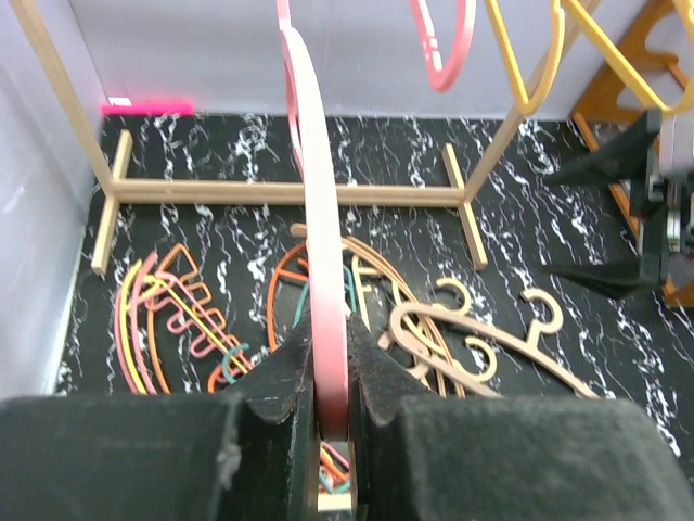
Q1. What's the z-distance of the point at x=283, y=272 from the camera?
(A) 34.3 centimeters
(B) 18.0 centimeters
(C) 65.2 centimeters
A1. C

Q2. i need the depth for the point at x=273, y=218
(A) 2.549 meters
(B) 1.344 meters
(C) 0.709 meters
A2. C

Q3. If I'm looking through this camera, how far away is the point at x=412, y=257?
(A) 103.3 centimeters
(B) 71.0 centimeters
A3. B

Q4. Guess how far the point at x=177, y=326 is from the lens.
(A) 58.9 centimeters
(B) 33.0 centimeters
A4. A

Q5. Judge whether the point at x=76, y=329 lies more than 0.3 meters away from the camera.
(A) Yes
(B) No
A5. A

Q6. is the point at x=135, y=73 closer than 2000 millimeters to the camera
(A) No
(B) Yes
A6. B

